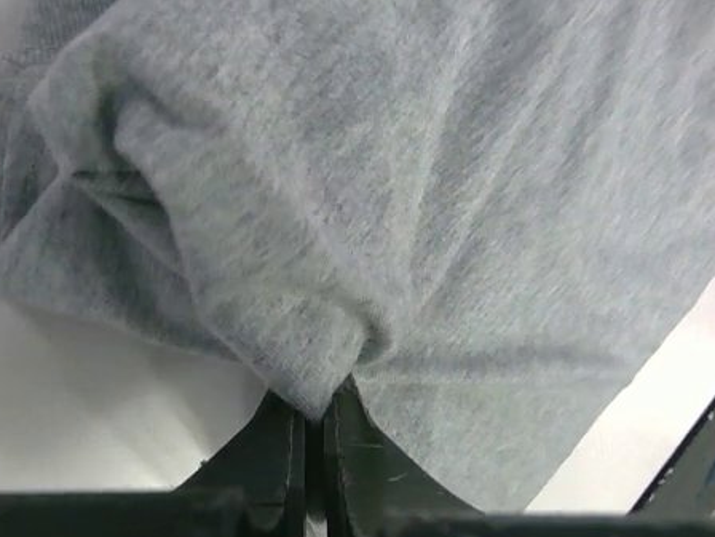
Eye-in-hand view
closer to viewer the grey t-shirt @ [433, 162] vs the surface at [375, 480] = surface at [375, 480]
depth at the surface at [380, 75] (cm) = 15.0
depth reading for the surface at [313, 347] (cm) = 12.9
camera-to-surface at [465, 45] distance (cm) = 17.2
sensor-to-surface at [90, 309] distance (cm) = 12.5
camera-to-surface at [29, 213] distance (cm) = 11.5
